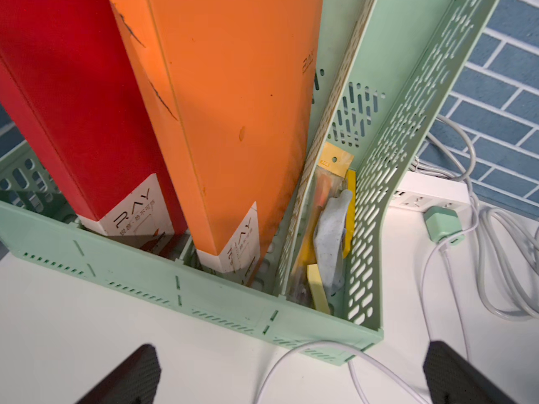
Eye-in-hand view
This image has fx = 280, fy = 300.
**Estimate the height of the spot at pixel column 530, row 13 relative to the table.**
23.9 cm

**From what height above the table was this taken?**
29.1 cm

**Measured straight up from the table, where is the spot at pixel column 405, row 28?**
20.3 cm

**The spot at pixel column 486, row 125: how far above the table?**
10.1 cm

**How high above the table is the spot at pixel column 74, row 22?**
20.6 cm

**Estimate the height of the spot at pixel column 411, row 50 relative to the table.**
18.8 cm

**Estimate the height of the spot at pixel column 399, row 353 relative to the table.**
0.0 cm

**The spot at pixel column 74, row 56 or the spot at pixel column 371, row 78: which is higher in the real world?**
the spot at pixel column 74, row 56

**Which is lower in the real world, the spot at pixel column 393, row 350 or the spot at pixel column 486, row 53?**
the spot at pixel column 393, row 350

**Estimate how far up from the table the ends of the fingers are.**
18.9 cm

